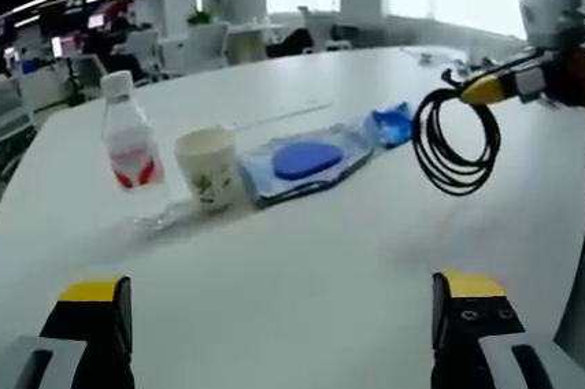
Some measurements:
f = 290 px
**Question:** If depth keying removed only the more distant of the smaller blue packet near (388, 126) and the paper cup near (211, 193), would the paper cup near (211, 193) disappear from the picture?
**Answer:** no

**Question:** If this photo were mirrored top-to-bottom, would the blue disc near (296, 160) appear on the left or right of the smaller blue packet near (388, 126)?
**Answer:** left

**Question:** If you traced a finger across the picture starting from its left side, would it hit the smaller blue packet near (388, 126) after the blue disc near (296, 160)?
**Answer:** yes

